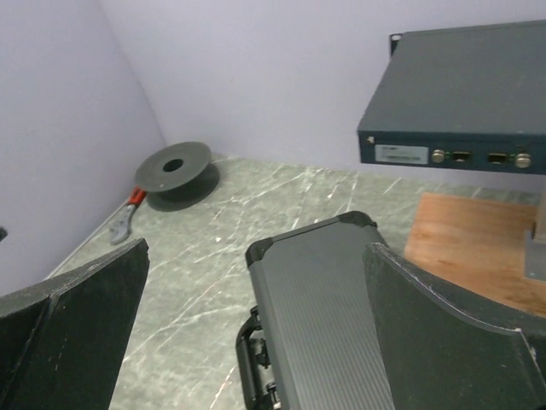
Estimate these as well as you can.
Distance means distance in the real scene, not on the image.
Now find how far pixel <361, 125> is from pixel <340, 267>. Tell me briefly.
My estimate is 22.4 cm.

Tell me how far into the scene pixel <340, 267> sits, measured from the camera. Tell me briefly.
It's roughly 52.6 cm from the lens.

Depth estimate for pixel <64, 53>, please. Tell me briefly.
Roughly 81.2 cm.

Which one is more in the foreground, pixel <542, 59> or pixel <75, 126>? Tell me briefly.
Pixel <542, 59> is the nearer one.

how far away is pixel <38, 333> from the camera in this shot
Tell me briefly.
Roughly 7.9 cm.

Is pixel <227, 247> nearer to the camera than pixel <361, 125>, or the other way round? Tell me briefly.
I'd say pixel <361, 125>.

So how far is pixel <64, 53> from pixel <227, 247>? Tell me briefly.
Somewhere around 56.8 cm.

